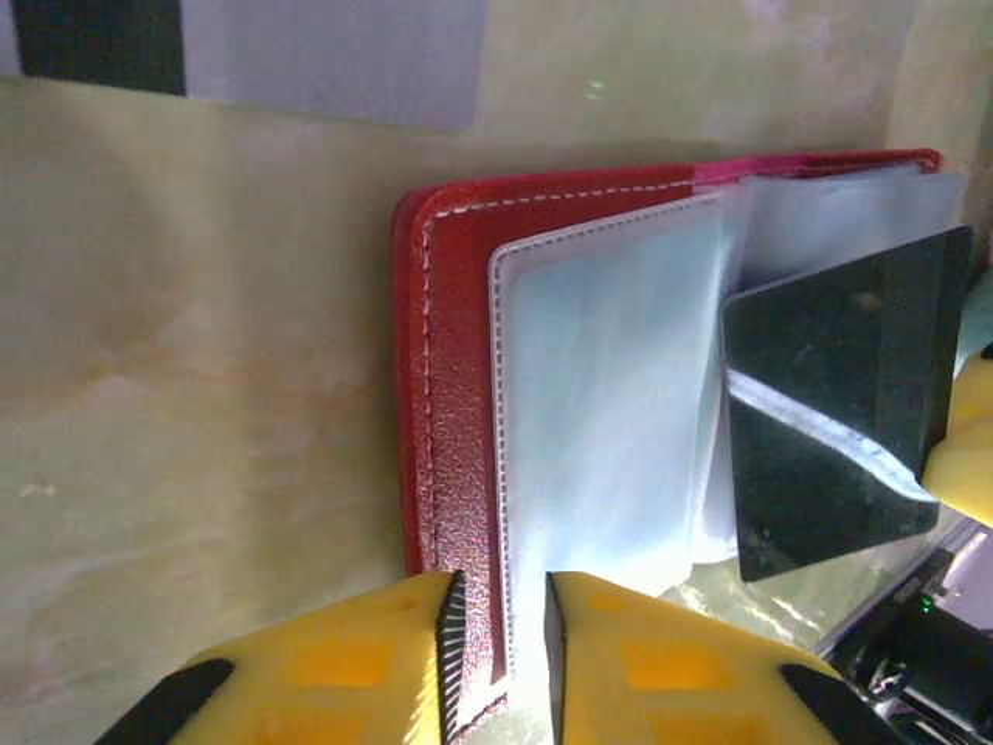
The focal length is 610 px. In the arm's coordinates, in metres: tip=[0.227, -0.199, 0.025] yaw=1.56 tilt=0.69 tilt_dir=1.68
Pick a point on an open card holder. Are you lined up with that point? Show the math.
Open card holder: pixel (452, 388)
Going straight down, the gripper lands at: (484, 545)
Error right in the image ≈ -0.004 m
Error up in the image ≈ 0.029 m
Image right, in the arm's axes = (cos(yaw), sin(yaw)) = (cos(1.56), sin(1.56)) = (0.011, 1.000)
Image up, in the arm's axes = (-sin(yaw), cos(yaw)) = (-1.000, 0.011)
Move = error right × image right + error up × image up = -0.004 × (0.011, 1.000) + 0.029 × (-1.000, 0.011) = (-0.029, -0.004) m
Target = tip + move = (0.227, -0.199) + (-0.029, -0.004) = (0.198, -0.203) m
Distance to move = √((-0.029)² + (-0.004)²) = 0.029 m
Lined up (within 0.02 m)? 0.029 ≥ 0.02, so no
